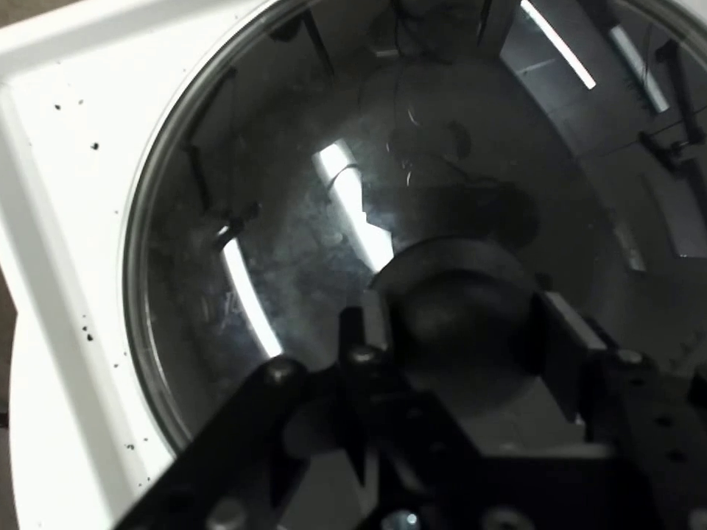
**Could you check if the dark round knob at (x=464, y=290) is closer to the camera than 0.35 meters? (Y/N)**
Y

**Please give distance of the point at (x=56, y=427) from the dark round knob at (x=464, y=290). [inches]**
Around 13.7 inches

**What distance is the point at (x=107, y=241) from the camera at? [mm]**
Around 356 millimeters

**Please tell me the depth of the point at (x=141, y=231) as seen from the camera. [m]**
Around 0.225 meters

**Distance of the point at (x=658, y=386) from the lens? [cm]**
Around 11.3 centimeters

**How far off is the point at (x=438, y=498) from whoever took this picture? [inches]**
Around 3.1 inches

